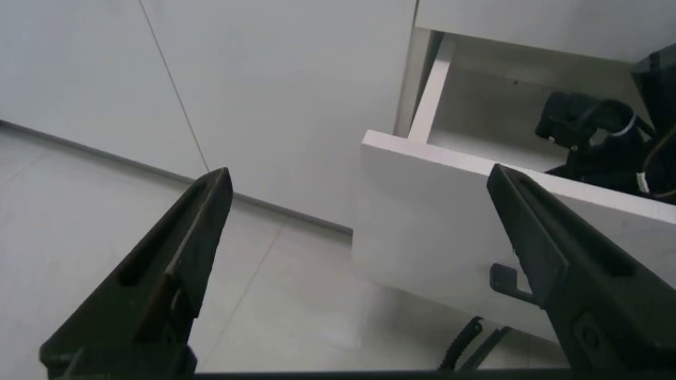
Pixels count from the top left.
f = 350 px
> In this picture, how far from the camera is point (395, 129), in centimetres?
42.5 cm
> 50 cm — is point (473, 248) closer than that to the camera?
yes
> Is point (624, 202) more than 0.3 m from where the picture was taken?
no
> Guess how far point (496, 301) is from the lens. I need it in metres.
0.314 m
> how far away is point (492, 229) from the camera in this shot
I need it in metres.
0.244 m
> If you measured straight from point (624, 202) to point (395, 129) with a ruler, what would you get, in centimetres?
25.6 cm
